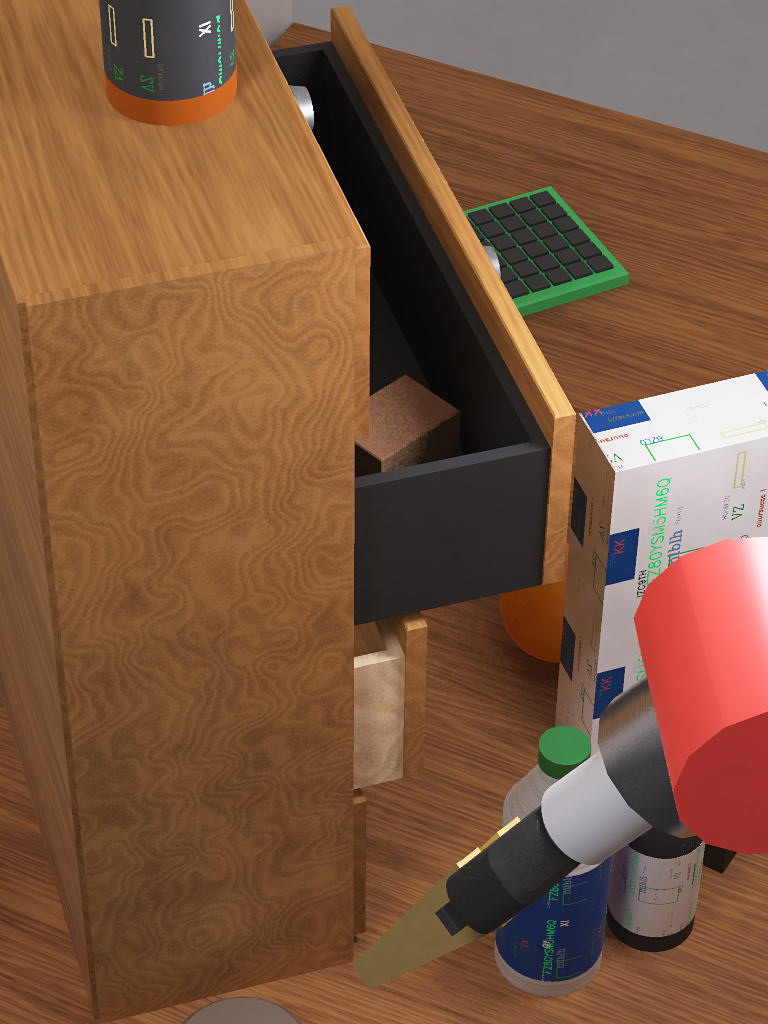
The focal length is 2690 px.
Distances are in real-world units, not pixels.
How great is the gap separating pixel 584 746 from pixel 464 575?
0.133 m

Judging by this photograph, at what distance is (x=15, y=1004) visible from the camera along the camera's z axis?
1.629m

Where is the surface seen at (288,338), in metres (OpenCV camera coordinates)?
(-0.046, -0.084, 1.304)

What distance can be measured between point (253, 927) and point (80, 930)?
10.2 centimetres

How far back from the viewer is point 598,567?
5.382 feet

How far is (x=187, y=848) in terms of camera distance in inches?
60.44

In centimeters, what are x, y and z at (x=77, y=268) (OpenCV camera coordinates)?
(-14.4, -11.5, 126.5)

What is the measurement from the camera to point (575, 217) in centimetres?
219.0

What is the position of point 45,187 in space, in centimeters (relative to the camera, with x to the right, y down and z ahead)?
(-16.5, -15.8, 131.1)

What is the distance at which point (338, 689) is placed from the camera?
148.4cm

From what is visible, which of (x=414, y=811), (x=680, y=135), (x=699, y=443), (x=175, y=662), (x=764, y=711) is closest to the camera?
(x=764, y=711)

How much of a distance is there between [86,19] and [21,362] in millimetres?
236

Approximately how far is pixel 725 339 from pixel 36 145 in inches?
34.69

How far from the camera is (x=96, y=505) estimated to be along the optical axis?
4.391 feet

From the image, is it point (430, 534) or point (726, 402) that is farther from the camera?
point (726, 402)

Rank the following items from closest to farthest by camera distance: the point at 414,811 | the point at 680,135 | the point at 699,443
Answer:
the point at 699,443
the point at 414,811
the point at 680,135

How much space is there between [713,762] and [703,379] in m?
0.916

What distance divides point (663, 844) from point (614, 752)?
0.363 metres

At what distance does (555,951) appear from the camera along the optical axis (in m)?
1.606

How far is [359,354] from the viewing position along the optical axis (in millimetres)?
1341

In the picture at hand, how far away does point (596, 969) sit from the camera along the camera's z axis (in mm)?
1646

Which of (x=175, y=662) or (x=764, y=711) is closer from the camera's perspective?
(x=764, y=711)
